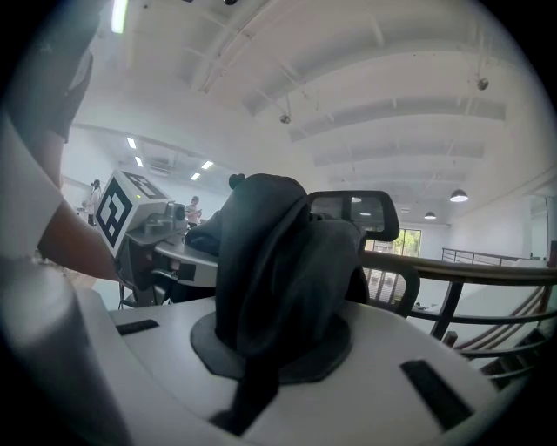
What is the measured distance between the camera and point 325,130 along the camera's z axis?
2835 mm

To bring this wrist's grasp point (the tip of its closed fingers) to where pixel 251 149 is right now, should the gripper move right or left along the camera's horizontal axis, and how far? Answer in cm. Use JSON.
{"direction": "left", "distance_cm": 66.0}

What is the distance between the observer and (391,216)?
325 mm

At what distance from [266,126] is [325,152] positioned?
1.865 meters

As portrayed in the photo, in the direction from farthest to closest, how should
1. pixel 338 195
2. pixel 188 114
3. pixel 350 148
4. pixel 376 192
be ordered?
1. pixel 350 148
2. pixel 188 114
3. pixel 338 195
4. pixel 376 192

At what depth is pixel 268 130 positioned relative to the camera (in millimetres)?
2984

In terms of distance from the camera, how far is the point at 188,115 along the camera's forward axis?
176.6 centimetres

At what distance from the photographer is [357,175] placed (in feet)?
13.108

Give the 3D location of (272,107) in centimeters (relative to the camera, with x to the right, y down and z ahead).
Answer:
(-13.7, -247.4, 233.2)

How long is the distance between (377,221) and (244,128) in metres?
3.299

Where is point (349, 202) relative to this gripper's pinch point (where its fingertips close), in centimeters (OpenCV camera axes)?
(26.7, -12.4, 34.6)

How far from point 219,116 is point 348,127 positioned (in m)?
2.950

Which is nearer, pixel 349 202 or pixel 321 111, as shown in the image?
pixel 349 202

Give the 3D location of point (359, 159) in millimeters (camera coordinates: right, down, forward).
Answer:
(2402, -1839, 3356)

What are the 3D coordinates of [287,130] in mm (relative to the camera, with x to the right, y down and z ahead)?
(225, -2431, 3094)

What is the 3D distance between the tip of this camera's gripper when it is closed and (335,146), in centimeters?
416.2

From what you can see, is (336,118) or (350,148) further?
(350,148)

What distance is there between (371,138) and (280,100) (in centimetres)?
243.2

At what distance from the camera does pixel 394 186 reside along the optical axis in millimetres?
3742

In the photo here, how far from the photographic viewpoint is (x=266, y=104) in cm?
228.1

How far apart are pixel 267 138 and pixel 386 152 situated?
10.892 ft

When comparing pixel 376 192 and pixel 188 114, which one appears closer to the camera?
pixel 376 192

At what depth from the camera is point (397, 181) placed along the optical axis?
3.522m

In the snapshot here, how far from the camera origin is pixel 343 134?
9.311 ft

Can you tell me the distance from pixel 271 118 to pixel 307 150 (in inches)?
60.12

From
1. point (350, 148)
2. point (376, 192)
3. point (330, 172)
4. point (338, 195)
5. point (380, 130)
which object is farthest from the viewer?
point (330, 172)
